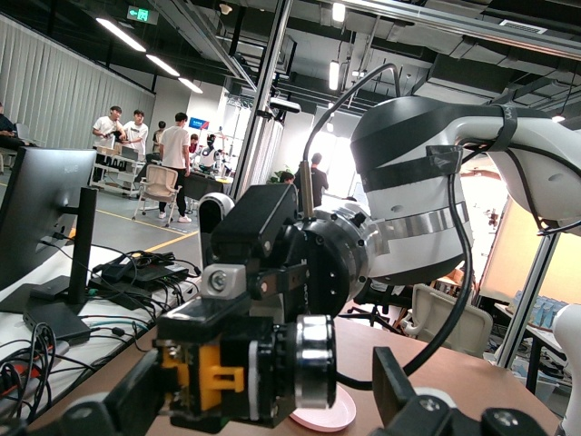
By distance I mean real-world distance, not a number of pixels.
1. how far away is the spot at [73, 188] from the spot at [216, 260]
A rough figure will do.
109 cm
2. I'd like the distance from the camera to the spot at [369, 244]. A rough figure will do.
31 cm
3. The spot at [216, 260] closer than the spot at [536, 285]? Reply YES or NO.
YES
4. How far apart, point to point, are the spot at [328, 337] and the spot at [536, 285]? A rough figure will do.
160 cm
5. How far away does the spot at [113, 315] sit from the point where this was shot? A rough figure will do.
100 cm
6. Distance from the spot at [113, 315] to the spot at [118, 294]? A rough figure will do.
12 cm
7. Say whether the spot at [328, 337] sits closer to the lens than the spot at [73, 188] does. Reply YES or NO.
YES
